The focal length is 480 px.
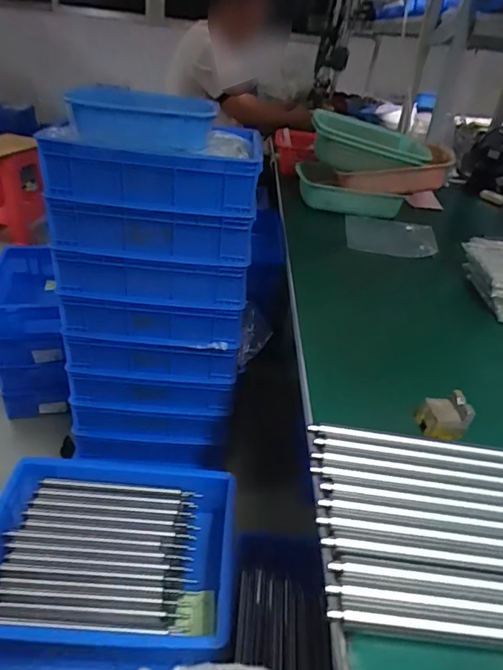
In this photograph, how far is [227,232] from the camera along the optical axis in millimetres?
922

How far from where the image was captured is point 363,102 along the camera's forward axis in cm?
232.8

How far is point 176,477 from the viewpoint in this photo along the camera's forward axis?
0.894 m

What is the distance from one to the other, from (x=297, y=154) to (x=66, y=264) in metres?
0.735

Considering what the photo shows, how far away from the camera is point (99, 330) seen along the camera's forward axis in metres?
1.046

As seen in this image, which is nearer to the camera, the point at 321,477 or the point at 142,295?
the point at 321,477

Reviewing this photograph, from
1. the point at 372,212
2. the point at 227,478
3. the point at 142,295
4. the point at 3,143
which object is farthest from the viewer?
the point at 3,143

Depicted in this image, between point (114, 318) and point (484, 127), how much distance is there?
1343mm

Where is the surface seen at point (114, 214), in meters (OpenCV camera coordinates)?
(-0.260, -0.228, 0.899)

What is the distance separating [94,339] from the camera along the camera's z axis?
41.68 inches

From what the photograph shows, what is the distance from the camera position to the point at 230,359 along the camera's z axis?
3.553 ft

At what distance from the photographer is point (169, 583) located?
0.758 meters

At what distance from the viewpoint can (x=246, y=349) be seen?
59.87 inches

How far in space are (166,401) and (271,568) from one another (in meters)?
0.450

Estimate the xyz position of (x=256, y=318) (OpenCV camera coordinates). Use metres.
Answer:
(0.018, -0.056, 1.584)

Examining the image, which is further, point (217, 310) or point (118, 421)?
point (118, 421)

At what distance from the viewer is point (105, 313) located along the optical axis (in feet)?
3.352

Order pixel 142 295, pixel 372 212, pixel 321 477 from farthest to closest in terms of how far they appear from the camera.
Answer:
1. pixel 372 212
2. pixel 142 295
3. pixel 321 477

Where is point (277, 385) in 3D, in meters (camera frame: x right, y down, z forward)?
(0.098, 0.193, 1.827)

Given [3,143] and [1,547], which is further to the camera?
[3,143]

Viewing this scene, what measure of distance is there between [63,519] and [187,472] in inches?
8.81

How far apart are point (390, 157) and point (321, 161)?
0.542 feet

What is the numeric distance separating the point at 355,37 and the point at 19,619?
2.541m
